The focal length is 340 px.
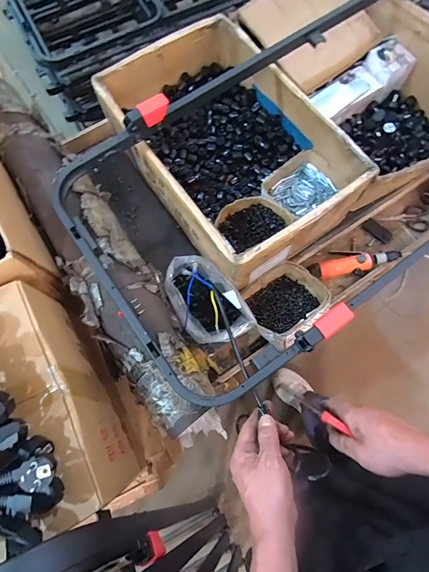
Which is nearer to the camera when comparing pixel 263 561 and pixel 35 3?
pixel 263 561

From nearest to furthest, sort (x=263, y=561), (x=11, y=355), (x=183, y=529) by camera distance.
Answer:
(x=263, y=561), (x=11, y=355), (x=183, y=529)

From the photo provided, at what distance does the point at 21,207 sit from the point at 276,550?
2.163 feet

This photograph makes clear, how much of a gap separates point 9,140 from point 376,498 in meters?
0.925

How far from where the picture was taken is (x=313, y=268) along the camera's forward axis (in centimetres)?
76.0

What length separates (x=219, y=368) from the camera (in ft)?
2.386

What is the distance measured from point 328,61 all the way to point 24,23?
1164 millimetres

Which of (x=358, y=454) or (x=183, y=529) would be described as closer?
(x=358, y=454)

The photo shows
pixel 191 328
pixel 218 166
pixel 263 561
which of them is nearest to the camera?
pixel 263 561

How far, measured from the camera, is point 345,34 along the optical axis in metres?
0.830

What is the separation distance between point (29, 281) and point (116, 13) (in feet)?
5.753

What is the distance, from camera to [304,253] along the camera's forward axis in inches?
30.88

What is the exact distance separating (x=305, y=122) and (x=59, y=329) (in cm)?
63.6

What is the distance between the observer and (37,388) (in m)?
0.467

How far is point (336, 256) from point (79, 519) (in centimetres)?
69.5

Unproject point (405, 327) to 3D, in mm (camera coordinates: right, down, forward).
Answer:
(758, 165, 1352)

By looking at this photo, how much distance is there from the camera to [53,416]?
0.456 meters

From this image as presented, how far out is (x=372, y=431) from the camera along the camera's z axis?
441 millimetres

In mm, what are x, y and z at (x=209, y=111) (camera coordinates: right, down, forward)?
(-11, -428, 840)

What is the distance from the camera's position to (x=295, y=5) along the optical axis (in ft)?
2.777

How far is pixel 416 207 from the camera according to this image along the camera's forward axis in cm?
83.4

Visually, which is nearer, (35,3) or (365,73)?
(365,73)

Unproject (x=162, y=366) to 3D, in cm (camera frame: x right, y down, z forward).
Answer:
(-7.5, 11.6, 49.6)
